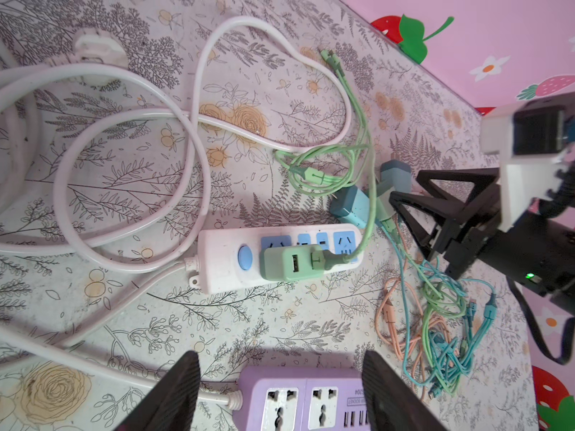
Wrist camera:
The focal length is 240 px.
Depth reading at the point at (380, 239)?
343 mm
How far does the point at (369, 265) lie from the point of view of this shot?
326 mm
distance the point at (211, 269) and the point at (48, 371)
123 mm
